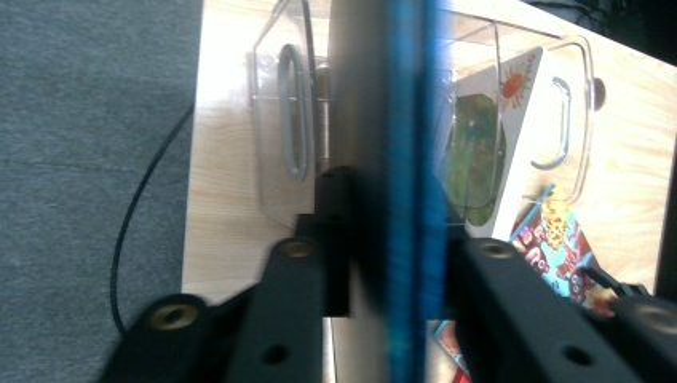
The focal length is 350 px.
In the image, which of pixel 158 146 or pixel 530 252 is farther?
pixel 158 146

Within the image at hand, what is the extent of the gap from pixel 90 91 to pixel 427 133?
0.958m

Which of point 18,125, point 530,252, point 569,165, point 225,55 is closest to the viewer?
point 225,55

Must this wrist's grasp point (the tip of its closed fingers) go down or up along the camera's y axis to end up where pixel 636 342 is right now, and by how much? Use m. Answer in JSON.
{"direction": "down", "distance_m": 0.022}

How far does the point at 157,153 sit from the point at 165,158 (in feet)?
0.069

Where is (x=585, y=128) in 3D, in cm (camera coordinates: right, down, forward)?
(36.3, -9.3, 50.6)

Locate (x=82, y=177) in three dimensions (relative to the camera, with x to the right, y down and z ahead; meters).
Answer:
(-0.594, -0.032, 0.796)

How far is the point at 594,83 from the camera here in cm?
51.1

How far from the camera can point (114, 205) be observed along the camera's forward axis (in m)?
0.828

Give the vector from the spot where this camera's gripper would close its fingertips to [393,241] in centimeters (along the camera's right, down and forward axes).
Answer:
(0.0, 0.7, -4.8)

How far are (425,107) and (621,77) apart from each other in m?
0.663

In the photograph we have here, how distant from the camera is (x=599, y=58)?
0.511 meters

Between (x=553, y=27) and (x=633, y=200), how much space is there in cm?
33.6

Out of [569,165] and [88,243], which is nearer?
[569,165]

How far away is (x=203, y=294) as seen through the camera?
1.011 feet

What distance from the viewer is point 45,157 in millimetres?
764

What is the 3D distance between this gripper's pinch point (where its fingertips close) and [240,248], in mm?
235

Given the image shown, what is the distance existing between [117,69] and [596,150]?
98.2 cm

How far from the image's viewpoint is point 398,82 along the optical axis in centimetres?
6.1

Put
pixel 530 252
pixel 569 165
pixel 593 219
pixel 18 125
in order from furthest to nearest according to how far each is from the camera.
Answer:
1. pixel 18 125
2. pixel 593 219
3. pixel 569 165
4. pixel 530 252

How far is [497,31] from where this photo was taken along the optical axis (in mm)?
256

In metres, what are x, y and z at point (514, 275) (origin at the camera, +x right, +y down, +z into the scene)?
(0.034, 0.016, 0.067)

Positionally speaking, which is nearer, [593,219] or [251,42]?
[251,42]

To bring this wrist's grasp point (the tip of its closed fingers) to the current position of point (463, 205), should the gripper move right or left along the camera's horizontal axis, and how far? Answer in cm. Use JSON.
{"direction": "right", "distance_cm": 9.8}

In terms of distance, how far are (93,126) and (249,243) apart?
70.8cm

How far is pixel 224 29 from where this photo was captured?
297mm

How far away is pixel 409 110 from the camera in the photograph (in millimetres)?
61
